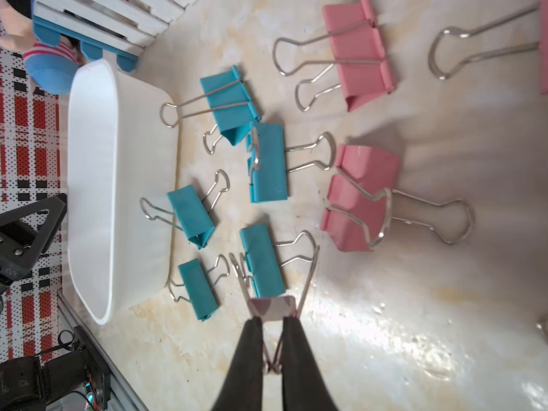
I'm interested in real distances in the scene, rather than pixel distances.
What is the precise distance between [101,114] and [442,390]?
0.407 meters

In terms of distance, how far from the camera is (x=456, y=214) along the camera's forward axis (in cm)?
11.7

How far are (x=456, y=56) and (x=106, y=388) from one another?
602 millimetres

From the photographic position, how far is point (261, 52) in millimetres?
186

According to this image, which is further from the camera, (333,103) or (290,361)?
(333,103)

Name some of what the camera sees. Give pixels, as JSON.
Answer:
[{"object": "pink binder clip", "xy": [271, 306]}]

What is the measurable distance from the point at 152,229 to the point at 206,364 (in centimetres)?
13.9

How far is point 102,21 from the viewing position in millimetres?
249

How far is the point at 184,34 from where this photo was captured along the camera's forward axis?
0.813 feet

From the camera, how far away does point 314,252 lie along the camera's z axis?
0.539ft

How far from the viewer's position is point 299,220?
0.562 ft

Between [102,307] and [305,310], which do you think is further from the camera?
[102,307]

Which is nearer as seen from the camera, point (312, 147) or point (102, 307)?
point (312, 147)

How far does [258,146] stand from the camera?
16.1 centimetres

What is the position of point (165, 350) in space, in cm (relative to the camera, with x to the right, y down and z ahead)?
(-13.3, 16.6, 30.1)

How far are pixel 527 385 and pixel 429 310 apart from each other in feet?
0.132

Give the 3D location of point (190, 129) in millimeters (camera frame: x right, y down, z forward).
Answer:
(-86, -73, 248)

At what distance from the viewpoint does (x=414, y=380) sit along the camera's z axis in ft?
0.431
